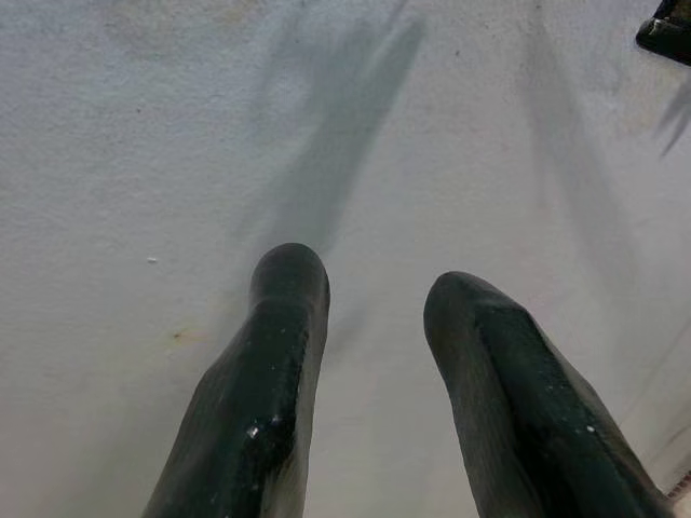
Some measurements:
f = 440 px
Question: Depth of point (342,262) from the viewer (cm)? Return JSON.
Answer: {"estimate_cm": 27.7}

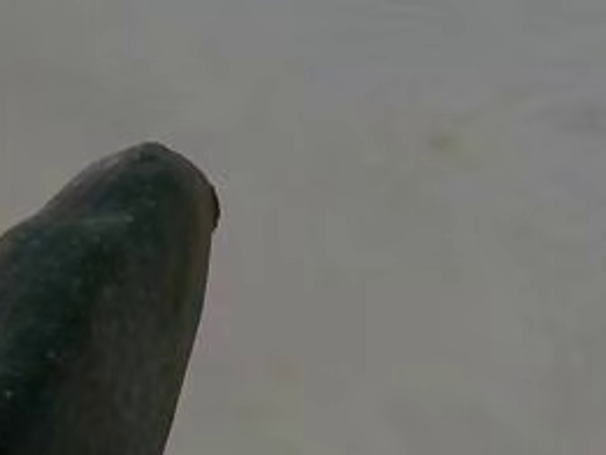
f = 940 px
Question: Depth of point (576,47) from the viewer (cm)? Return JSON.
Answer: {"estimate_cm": 27.0}

